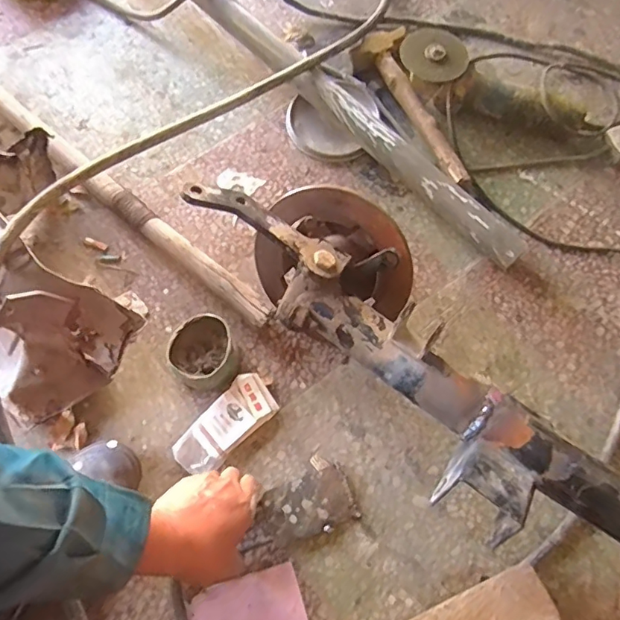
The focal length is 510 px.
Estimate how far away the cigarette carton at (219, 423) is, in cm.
64.8
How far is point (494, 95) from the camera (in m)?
0.75
